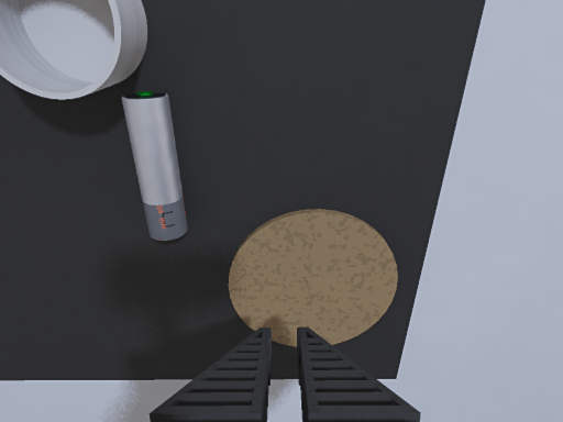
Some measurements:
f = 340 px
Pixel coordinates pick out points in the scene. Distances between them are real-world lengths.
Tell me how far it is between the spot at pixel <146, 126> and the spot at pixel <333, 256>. 111mm
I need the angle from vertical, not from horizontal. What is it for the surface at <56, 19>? 90 degrees
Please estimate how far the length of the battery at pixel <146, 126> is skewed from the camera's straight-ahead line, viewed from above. 1 degree
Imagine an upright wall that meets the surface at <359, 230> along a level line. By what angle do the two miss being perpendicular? 1 degree
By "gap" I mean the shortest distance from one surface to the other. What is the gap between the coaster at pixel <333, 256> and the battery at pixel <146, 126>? 29mm
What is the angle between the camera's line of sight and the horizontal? 63 degrees
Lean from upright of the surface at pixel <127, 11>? 1 degree
